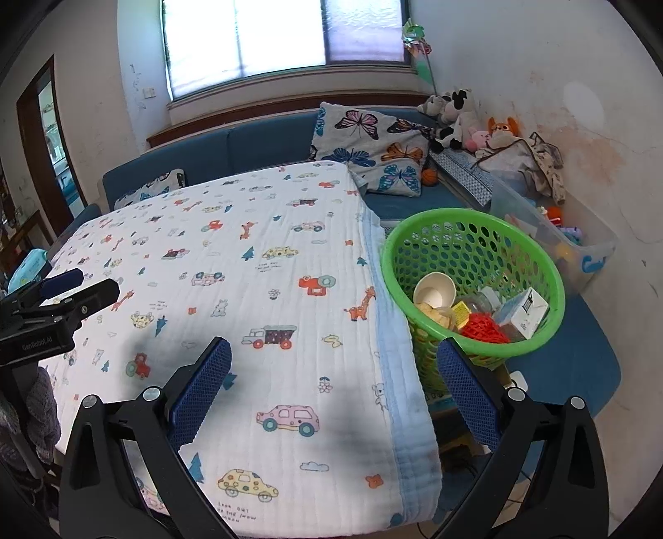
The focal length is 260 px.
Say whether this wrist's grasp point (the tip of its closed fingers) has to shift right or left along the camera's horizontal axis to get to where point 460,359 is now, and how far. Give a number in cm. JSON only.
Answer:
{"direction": "right", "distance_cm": 4.9}

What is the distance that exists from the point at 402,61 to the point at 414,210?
5.179ft

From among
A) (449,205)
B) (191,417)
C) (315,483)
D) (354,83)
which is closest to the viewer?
(191,417)

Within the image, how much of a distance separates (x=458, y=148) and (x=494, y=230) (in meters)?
0.899

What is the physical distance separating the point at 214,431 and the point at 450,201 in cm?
115.9

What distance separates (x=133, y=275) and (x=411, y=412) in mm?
456

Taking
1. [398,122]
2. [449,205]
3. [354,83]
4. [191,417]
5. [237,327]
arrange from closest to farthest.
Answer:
1. [191,417]
2. [237,327]
3. [449,205]
4. [398,122]
5. [354,83]

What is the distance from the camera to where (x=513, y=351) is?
0.663 ft

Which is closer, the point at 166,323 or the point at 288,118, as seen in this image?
the point at 166,323

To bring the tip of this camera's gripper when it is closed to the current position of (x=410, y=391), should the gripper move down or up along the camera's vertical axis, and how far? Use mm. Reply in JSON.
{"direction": "down", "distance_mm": 70}

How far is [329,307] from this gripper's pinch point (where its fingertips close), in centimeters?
14.5

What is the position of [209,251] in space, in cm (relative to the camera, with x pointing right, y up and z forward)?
(-19.7, 2.5, 37.2)

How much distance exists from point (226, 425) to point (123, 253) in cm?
44.9

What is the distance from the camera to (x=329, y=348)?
236mm

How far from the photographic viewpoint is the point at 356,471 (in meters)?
0.148

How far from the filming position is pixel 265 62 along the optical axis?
58.72 inches

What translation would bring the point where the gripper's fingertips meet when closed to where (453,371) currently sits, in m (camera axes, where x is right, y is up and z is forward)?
(0.048, -0.006, -0.039)

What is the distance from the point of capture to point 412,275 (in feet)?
1.424

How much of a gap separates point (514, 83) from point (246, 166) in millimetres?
1420

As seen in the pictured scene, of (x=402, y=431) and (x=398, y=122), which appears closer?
(x=402, y=431)

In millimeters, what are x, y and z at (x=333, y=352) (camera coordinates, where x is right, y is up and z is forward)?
(0, -80, 232)

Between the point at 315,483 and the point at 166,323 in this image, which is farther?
the point at 166,323

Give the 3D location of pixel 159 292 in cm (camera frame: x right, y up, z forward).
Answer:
(-25.4, -3.6, 30.9)

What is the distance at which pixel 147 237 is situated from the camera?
0.435 metres

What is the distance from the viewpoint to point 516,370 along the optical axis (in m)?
0.443

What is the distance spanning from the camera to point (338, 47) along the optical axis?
145.9 centimetres

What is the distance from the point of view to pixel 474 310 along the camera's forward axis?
1.121 feet
